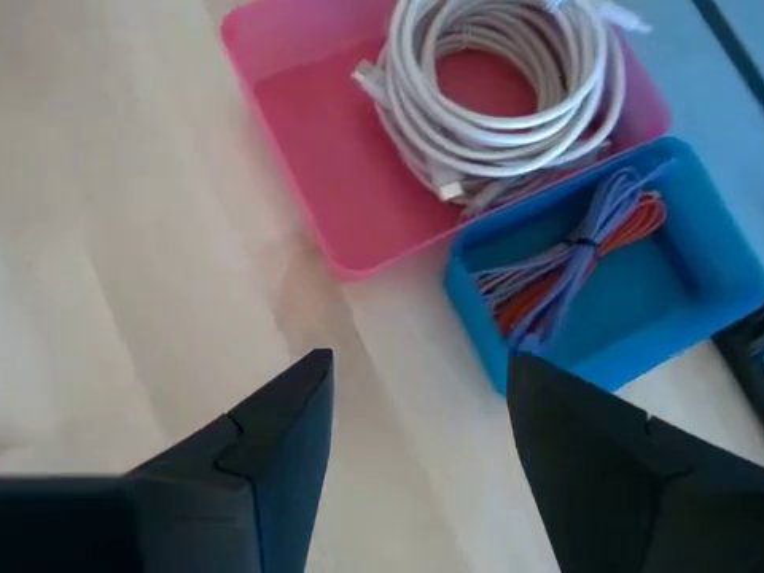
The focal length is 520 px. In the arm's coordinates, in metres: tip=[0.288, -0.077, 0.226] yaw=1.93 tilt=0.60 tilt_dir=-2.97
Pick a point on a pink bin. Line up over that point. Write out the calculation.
Pink bin: at (300, 42)
Where the gripper would land: (346, 392)
Error right in the picture ≈ -0.040 m
Error up in the picture ≈ 0.241 m
Picture right, in the arm's axes = (cos(yaw), sin(yaw)) = (cos(1.93), sin(1.93)) = (-0.352, 0.936)
Picture up, in the arm's axes = (-sin(yaw), cos(yaw)) = (-0.936, -0.352)
Move = error right × picture right + error up × picture up = -0.040 × (-0.352, 0.936) + 0.241 × (-0.936, -0.352) = (-0.211, -0.122) m
Target = tip + move = (0.288, -0.077) + (-0.211, -0.122) = (0.077, -0.199) m
Length of the move = √((-0.211)² + (-0.122)²) = 0.244 m
Already lined up (within 0.02 m)? 0.244 ≥ 0.02, so no
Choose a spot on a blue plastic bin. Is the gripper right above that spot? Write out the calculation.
Blue plastic bin: at (677, 285)
Where the gripper would land: (346, 392)
Error right in the picture ≈ 0.250 m
Error up in the picture ≈ 0.080 m
Picture right, in the arm's axes = (cos(yaw), sin(yaw)) = (cos(1.93), sin(1.93)) = (-0.352, 0.936)
Picture up, in the arm's axes = (-sin(yaw), cos(yaw)) = (-0.936, -0.352)
Move = error right × picture right + error up × picture up = 0.250 × (-0.352, 0.936) + 0.080 × (-0.936, -0.352) = (-0.163, 0.206) m
Target = tip + move = (0.288, -0.077) + (-0.163, 0.206) = (0.125, 0.129) m
Length of the move = √((-0.163)² + 0.206²) = 0.263 m
Lined up (within 0.02 m)? 0.263 ≥ 0.02, so no
